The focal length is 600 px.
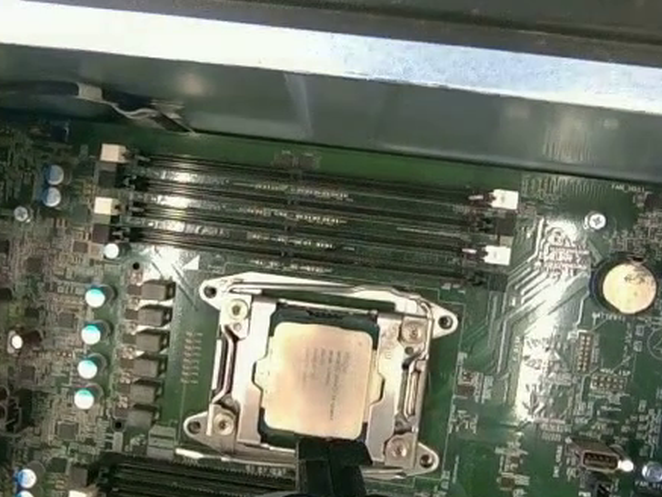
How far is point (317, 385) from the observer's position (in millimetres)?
237

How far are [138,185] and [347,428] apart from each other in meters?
0.127

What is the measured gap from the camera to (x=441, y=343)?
0.803 feet

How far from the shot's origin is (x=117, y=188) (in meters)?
0.229

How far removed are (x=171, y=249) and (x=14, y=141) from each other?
8.1 centimetres

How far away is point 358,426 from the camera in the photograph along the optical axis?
238mm

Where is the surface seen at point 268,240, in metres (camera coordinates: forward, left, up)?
(0.242, 0.025, 0.003)

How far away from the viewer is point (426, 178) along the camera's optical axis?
0.240 m

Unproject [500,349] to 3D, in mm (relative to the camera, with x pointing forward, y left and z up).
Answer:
(245, -67, -40)

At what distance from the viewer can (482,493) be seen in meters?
0.247

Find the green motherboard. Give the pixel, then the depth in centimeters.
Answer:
(537,303), 24.4 centimeters

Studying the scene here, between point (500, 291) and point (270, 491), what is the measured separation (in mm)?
124

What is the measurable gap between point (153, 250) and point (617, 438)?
20.1 cm

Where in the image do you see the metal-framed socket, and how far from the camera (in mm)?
[415, 387], 239 mm

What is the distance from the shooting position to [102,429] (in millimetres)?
246

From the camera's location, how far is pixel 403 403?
0.240 metres
